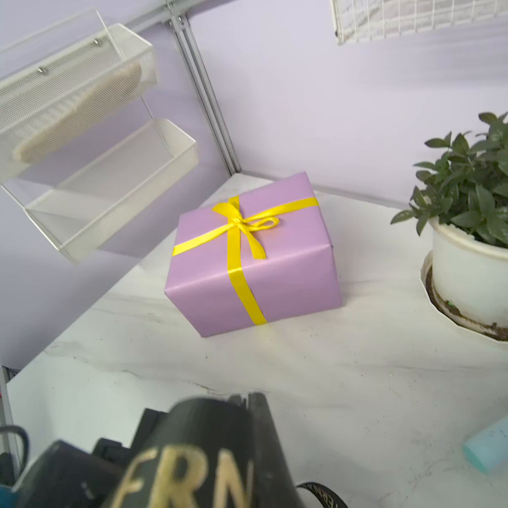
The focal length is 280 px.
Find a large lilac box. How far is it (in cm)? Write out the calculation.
Position in the image: (292, 281)
Endpoints: (165, 291), (328, 236)
Apparent size = sqrt((328 - 165)^2 + (291 - 236)^2) = 172 px
Actual size ≈ 23.3 cm
Depth = focal length * actual size / apparent size = 280 * 23.3 / 172 = 37.9 cm
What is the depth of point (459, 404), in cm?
31.4
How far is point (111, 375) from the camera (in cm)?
50.0
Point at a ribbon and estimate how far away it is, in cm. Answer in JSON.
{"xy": [238, 225], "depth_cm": 42.4}
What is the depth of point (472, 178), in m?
0.28
